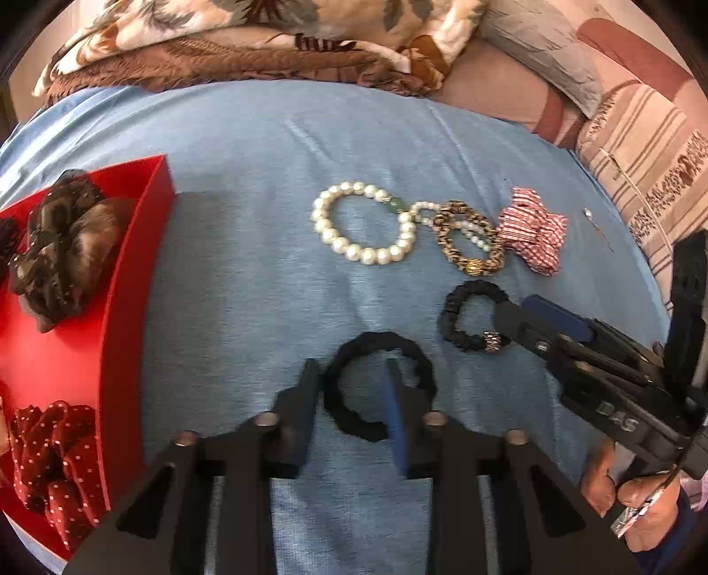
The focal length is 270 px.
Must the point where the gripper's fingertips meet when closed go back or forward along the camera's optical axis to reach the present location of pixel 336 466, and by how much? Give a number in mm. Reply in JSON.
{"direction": "back", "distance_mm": 28}

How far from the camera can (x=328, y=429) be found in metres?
0.11

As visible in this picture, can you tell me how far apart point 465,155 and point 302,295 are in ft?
0.79

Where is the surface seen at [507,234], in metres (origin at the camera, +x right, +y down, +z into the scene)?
(0.118, -0.047, 0.178)

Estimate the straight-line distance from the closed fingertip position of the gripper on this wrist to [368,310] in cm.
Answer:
3.2

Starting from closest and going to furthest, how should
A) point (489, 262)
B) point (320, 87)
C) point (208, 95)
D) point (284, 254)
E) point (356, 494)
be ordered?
point (356, 494) → point (284, 254) → point (489, 262) → point (208, 95) → point (320, 87)

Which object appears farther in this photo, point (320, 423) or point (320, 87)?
point (320, 87)

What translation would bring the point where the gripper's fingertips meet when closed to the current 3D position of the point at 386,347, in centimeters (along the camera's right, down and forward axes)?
(1.7, -0.9, 0.5)

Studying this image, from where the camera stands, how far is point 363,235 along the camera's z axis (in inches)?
6.56

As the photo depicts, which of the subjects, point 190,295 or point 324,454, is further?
point 190,295

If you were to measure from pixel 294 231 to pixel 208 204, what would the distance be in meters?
0.06

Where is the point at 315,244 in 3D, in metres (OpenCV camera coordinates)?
(-0.021, -0.030, 0.156)

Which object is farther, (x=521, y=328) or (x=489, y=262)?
(x=489, y=262)

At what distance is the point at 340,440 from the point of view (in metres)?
0.11

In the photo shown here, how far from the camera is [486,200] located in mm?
217

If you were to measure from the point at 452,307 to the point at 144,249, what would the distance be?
176 mm

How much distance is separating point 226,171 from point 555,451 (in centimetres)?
30.3

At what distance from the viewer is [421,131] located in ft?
0.83

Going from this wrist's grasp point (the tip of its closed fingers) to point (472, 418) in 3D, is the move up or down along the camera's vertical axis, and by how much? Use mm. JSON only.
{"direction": "down", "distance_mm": 31}

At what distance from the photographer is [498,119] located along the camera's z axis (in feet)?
1.26

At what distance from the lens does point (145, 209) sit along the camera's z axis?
10.8 centimetres

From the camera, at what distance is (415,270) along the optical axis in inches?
6.41

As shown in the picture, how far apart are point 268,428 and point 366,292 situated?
9.4 cm

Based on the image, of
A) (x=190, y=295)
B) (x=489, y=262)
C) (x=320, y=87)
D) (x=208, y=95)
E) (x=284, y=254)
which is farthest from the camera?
(x=320, y=87)

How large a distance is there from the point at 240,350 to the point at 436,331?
0.339 feet

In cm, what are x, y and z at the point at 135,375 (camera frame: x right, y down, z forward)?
(-10.1, 3.7, 9.3)

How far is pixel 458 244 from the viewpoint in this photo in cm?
18.3
